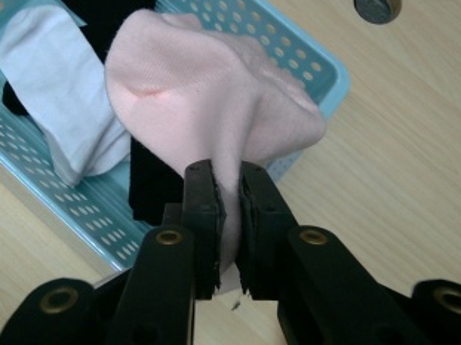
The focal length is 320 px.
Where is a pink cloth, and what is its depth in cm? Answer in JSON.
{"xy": [208, 104], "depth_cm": 10.6}
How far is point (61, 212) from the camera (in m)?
0.213
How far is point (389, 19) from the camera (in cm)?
32.8
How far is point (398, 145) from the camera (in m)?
0.308
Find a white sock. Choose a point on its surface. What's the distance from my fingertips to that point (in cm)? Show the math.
Where the fingertips would meet: pixel (218, 191), depth: about 11.2 cm
White sock: pixel (46, 59), depth: about 30.0 cm
Forward = object depth - fingertip depth = 30.0 - 11.2 = 18.8 cm
Right of the fingertips: about -14.6 cm
Down from the fingertips: about -11.0 cm
Total distance = sqrt(forward^2 + right^2 + down^2) = sqrt(18.8^2 + (-14.6)^2 + (-11.0)^2) = 26.2 cm
